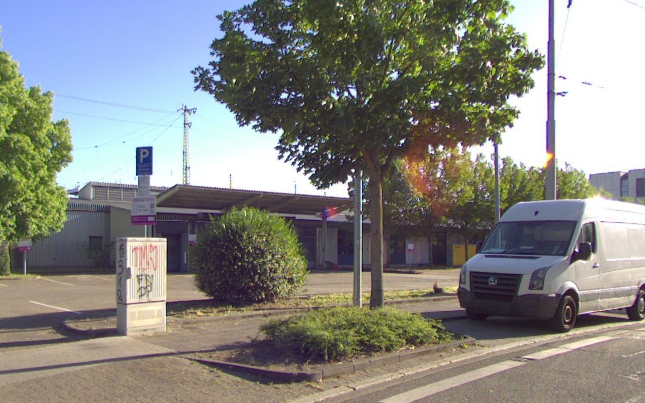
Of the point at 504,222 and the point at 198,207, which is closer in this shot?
the point at 504,222

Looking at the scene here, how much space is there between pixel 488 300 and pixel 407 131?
397 cm

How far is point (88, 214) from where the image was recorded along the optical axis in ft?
120

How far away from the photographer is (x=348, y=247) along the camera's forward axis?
45.6 meters

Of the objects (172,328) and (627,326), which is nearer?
(172,328)

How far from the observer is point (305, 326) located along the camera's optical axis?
722 centimetres

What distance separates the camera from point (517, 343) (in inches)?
361

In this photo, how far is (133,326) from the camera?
798 cm

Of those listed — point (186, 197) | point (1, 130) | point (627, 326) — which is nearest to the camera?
point (627, 326)

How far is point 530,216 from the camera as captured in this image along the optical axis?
40.3 ft

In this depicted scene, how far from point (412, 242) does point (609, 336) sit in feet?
111

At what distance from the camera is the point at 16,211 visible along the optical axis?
83.0 ft

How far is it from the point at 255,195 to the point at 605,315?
79.7ft

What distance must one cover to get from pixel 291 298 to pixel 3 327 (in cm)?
608

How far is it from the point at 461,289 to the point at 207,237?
5.40m

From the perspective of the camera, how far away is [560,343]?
9.19 m

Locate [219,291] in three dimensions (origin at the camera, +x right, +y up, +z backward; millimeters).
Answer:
(-2259, -1892, -11711)

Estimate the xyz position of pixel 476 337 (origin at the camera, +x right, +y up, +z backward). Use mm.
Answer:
(2436, -2117, -9112)

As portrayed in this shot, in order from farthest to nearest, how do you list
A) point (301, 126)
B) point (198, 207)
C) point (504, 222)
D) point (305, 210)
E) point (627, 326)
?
point (305, 210) > point (198, 207) > point (504, 222) > point (627, 326) > point (301, 126)

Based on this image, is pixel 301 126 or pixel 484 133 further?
pixel 484 133

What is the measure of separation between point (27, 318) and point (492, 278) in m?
9.08

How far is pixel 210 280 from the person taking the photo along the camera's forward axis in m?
11.5

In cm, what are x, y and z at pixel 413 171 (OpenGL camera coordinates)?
(637, 200, -4072)
